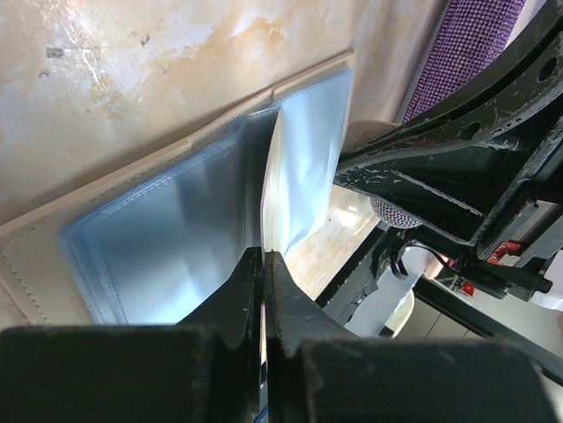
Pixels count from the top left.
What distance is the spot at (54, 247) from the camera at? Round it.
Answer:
About 10 centimetres
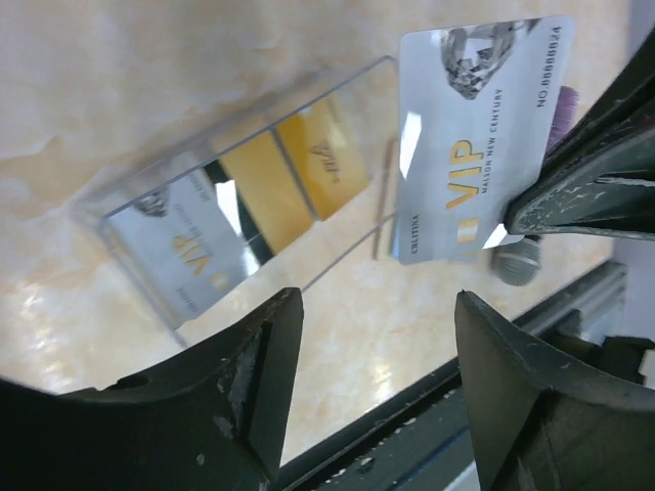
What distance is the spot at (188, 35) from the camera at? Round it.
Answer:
About 26 centimetres
